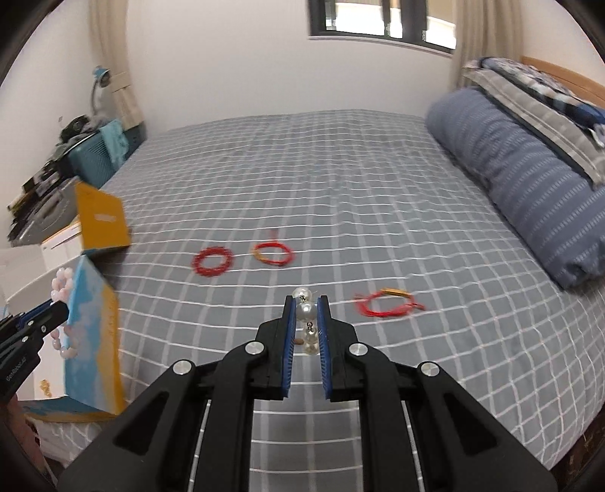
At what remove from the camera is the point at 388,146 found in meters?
0.773

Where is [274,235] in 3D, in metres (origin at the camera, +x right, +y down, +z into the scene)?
(-0.065, -0.020, 0.441)

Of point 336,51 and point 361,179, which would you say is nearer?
point 361,179

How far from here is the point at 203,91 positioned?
88.9 centimetres

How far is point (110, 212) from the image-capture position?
14.33 inches

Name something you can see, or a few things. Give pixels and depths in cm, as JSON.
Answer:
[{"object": "pearl earring", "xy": [306, 310], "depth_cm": 12.4}]

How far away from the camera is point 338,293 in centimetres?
33.2

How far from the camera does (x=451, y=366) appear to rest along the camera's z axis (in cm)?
23.2

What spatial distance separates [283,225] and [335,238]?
11.1 centimetres

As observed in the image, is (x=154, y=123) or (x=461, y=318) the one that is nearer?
(x=461, y=318)

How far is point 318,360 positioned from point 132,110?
1.399 meters

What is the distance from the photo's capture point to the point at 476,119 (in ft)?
1.676

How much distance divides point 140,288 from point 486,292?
1.979ft

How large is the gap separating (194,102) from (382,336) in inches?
50.08

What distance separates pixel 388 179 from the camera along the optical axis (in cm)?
60.5

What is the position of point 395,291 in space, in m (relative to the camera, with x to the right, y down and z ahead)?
(0.126, 0.065, 0.319)

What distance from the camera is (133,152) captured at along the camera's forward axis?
93.4 cm

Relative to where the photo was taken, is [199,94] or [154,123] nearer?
[199,94]
